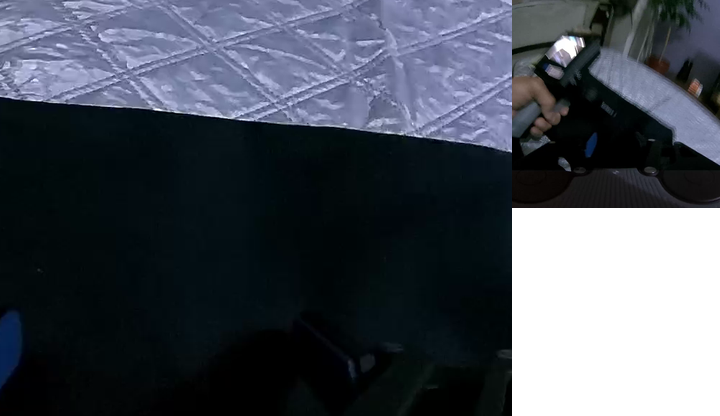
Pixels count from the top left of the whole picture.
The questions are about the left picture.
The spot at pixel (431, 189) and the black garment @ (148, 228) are 11 cm apart.
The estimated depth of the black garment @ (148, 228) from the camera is 17 cm.
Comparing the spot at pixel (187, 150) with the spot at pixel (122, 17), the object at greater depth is the spot at pixel (122, 17).
